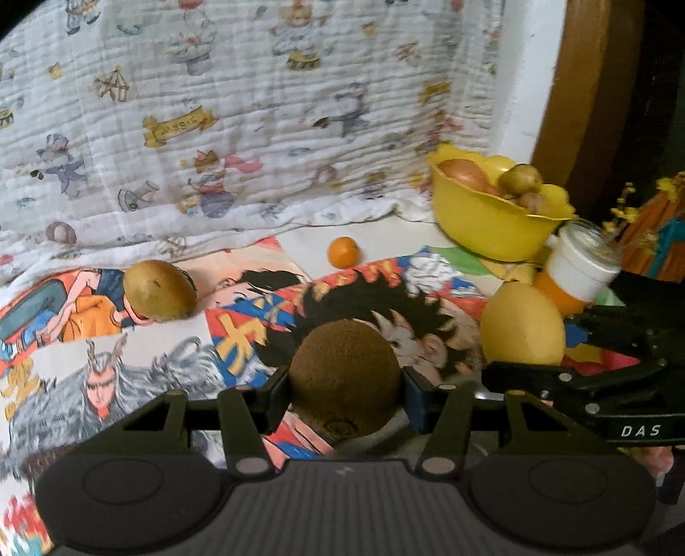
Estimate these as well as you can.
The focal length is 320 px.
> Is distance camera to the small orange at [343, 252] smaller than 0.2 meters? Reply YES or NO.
NO
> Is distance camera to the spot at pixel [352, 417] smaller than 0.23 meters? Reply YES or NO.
YES
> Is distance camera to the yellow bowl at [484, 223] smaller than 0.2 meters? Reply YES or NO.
NO
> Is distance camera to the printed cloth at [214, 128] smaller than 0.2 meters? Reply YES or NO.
NO
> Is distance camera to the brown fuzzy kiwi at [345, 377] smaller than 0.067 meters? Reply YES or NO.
NO
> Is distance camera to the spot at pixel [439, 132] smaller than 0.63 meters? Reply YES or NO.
YES
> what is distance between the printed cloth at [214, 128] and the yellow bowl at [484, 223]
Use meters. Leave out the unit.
0.304
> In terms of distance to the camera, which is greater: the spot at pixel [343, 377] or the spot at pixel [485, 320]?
spot at pixel [485, 320]
